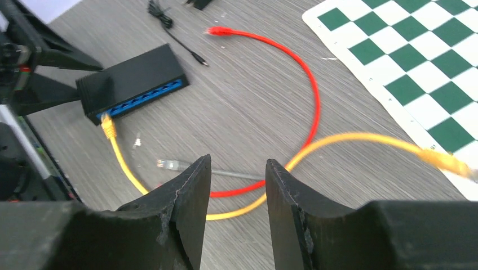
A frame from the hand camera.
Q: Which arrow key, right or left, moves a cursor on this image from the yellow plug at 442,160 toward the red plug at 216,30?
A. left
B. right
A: A. left
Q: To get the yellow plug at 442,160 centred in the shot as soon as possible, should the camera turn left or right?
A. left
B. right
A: B. right
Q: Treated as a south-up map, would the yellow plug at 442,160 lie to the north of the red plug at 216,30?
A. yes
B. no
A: A. yes
